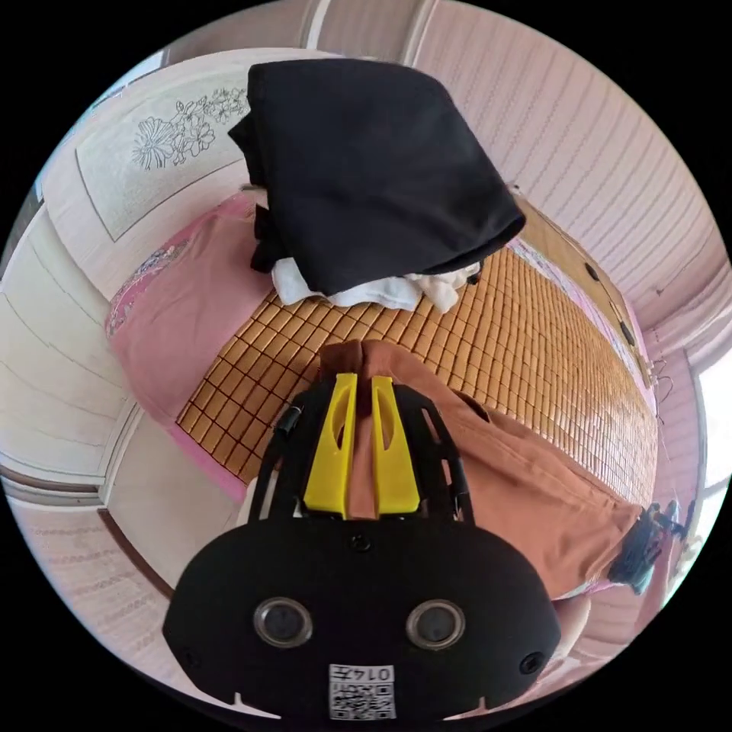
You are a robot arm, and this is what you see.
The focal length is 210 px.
> Depth reading at the spot at (528, 331), in inches?
15.6
> Is the spot at (232, 428) nearer the camera than the spot at (331, 474), or is it the reverse?
spot at (331, 474)
> Tell me which of the spot at (424, 325) and the spot at (230, 289) sits nearer to the lens.
spot at (230, 289)
> Calculate the distance from the spot at (230, 289) to the spot at (302, 562). Measure in inches.
12.8
> Please tell me whether the spot at (302, 562) or the spot at (199, 445) is farther from the camera.
spot at (199, 445)
> how far is the spot at (331, 474) from the spot at (199, 445) in real life
Measure in inches.
10.6
> how far is it the spot at (528, 331) to the spot at (424, 325)
Measure in inches.
10.7
